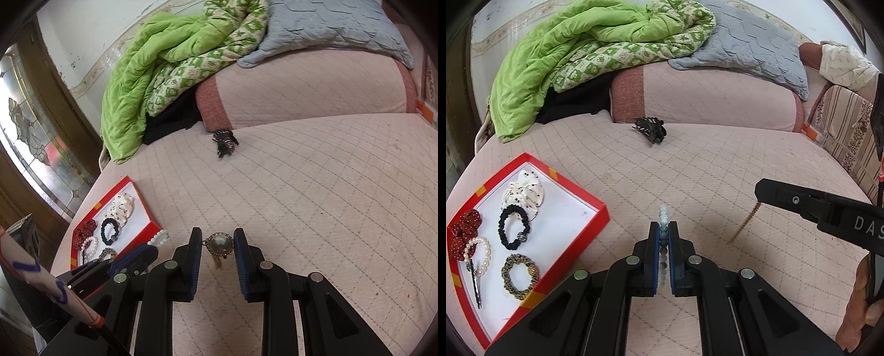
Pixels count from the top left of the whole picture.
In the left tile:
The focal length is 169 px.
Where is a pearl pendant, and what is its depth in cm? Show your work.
Pixel: (219, 244)
Endpoints: (211, 254), (228, 234)
Span in pixels = √((228 - 211)² + (254 - 234)²) = 26 px
Physical span ≈ 2.0 cm
Depth = focal length × physical span / span in pixels = 169 × 2.0 / 26 = 13.0 cm
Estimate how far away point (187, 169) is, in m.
0.40
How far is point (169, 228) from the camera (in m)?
0.28
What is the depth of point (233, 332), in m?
0.14
